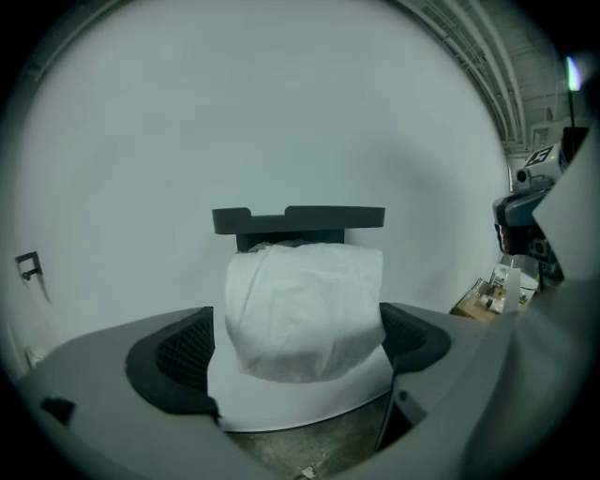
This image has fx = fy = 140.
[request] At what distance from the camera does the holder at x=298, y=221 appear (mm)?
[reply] 111 mm
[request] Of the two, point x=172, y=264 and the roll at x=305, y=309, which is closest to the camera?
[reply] the roll at x=305, y=309
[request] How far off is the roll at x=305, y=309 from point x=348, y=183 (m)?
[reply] 0.199 m
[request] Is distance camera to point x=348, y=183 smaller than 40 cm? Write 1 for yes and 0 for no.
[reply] 1
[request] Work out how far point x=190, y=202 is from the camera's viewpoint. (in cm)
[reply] 16.1 cm
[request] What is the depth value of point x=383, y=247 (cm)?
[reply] 25.5 cm
